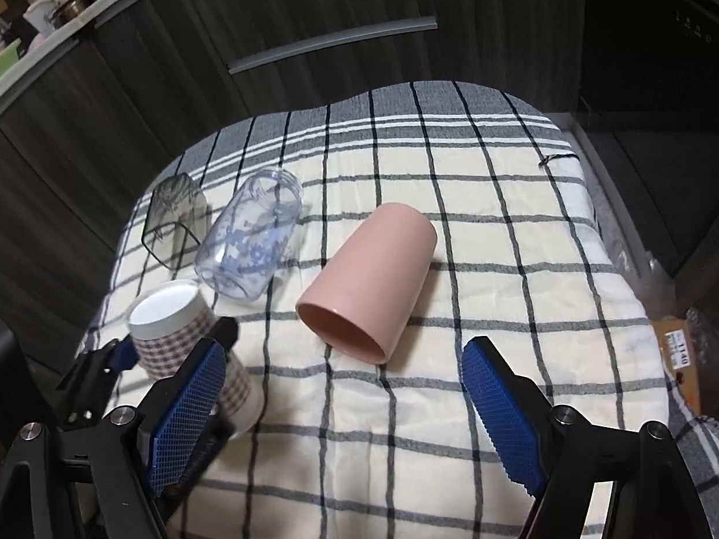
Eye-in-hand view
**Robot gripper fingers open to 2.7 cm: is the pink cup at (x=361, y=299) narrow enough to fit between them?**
no

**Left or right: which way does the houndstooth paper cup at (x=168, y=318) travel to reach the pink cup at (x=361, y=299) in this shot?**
right

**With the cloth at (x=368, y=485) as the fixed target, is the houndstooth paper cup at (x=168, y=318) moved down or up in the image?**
down

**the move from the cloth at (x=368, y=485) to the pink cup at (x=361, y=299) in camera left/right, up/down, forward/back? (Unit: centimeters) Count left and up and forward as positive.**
[0.6, 13.1, 1.4]

